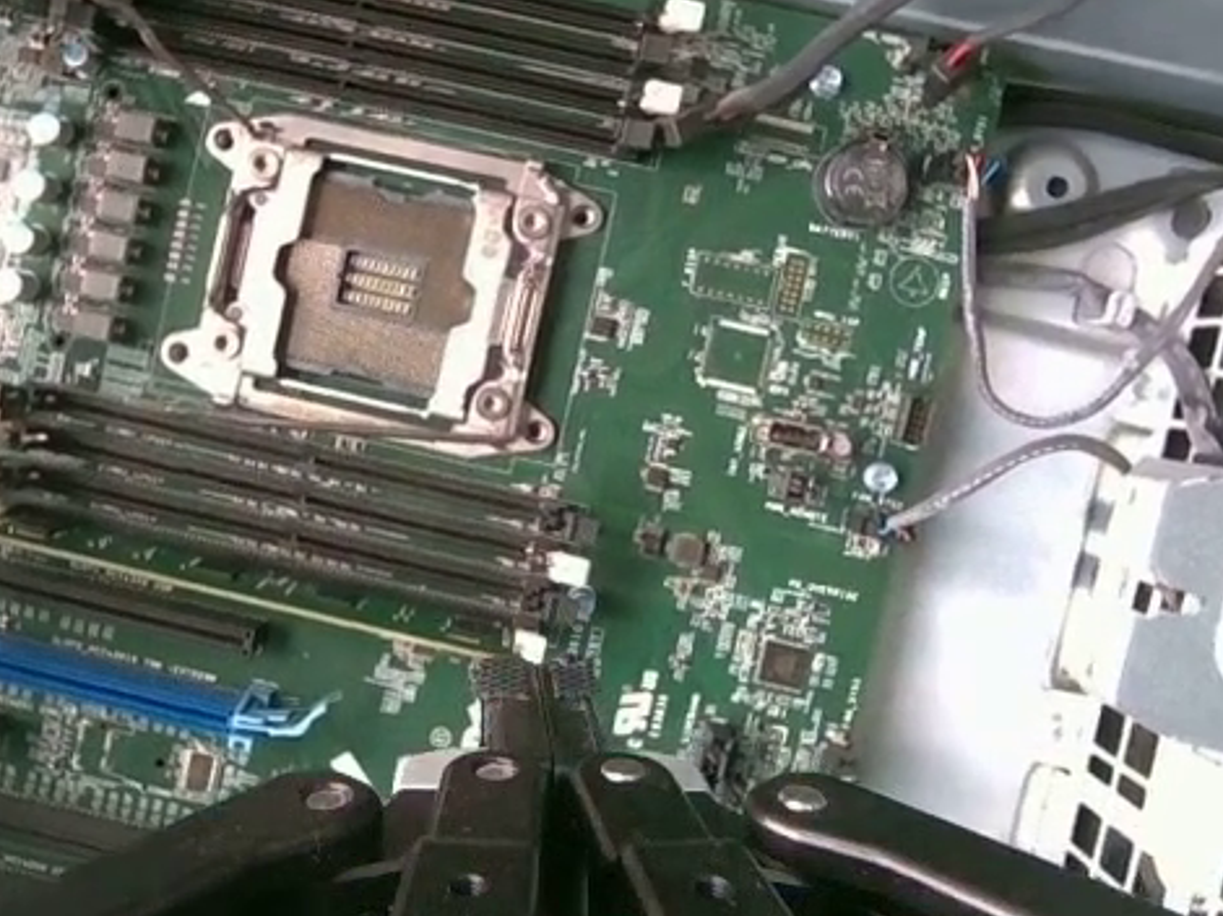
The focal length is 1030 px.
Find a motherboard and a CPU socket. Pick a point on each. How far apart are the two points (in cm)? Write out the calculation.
Motherboard: pixel (295, 305), depth ≈ 26.2 cm
CPU socket: pixel (381, 266), depth ≈ 26.2 cm
Offset in the image plane ≈ 2.4 cm
Depth offset = 26.2 − 26.2 = 0.0 cm
Total distance = √(offset in the image plane² + depth offset²) = √(2.4² + 0.0²) = 2.4 cm
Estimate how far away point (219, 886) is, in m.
0.085
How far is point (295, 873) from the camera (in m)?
0.090
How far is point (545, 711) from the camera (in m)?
0.136
